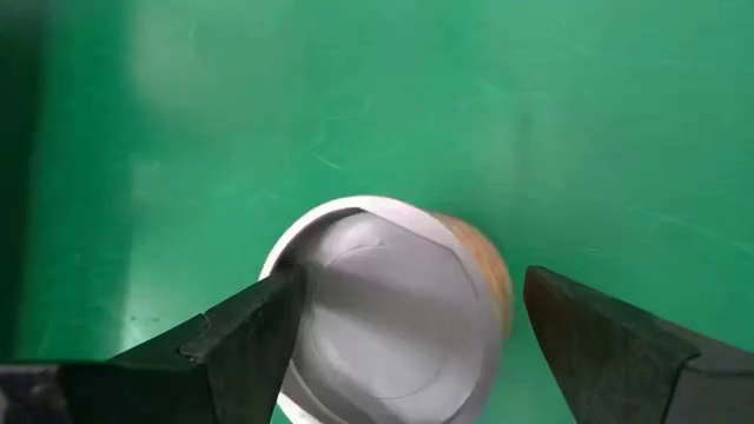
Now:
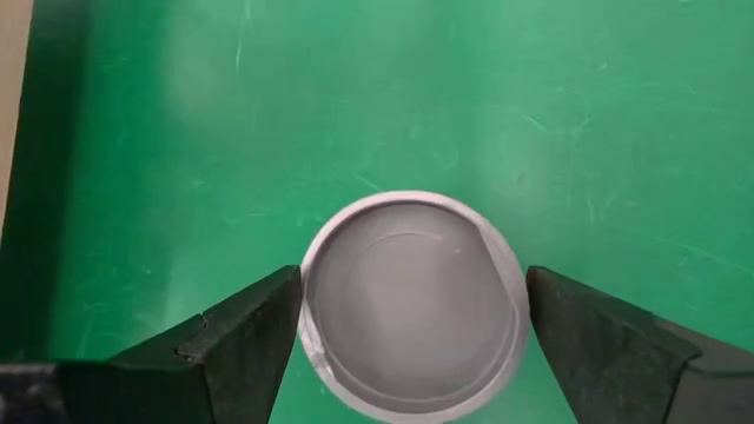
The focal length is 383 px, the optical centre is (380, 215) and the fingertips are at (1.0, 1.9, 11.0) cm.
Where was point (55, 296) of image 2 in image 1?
[19, 285]
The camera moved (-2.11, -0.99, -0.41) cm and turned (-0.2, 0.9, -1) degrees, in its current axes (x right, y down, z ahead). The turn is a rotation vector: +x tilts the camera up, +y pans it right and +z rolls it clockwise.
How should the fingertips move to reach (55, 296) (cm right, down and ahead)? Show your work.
Match in image 1: (19, 285)
Lens distortion: small
With the camera's turn undone = (19, 285) rotated by (0.2, -0.9, 1) degrees = (7, 278)
Shift in x = 7 - 55 = -48 px
Pixels from centre = 7 - 380 = -373 px
Depth = (focal length · move right - pixels from centre · move ahead) / shift = (383 · (-2.11) - (-373) · (-0.41)) / (-48) = (-808.13 - 152.93) / (-48) = -961.06 / (-48) = 20.0 cm
Right of the camera ≈ -17.2 cm
Down from the camera ≈ 4.3 cm
From the fingertips = (right, down, depth) - fingertips = (-17.2, 4.3, 20.0) - (1.0, 1.9, 11.0) = (-18.2, 2.4, 9.0) cm
Is that point where the fingertips would close? no
